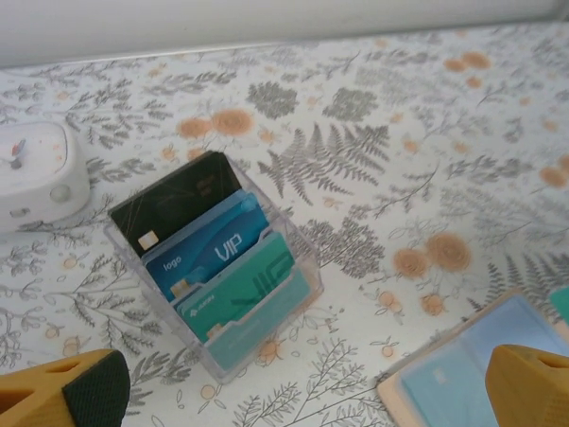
nearest to tool tip (the white clock at x=44, y=184 vs the teal credit card at x=252, y=276) = The teal credit card.
